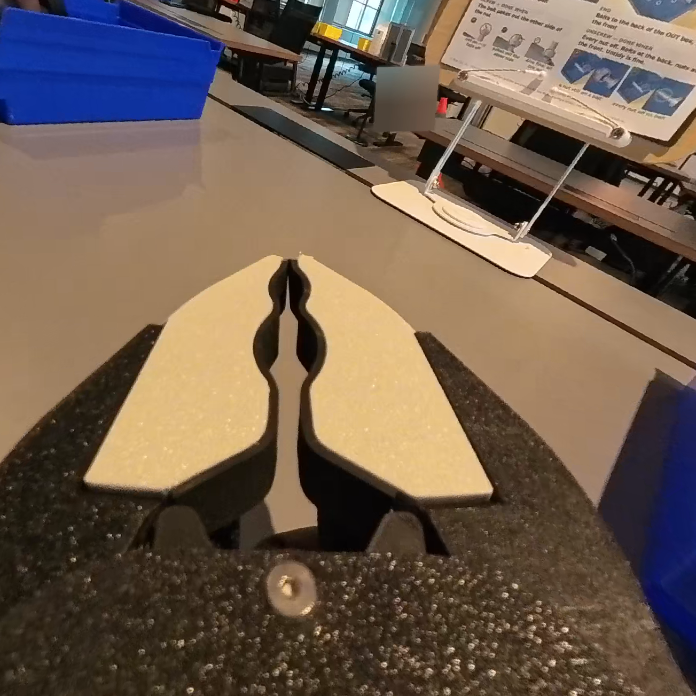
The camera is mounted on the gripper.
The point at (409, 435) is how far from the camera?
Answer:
About 75 mm
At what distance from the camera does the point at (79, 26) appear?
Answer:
About 328 mm
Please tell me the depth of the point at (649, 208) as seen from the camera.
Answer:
About 1874 mm
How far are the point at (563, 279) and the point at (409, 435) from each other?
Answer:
About 553 mm
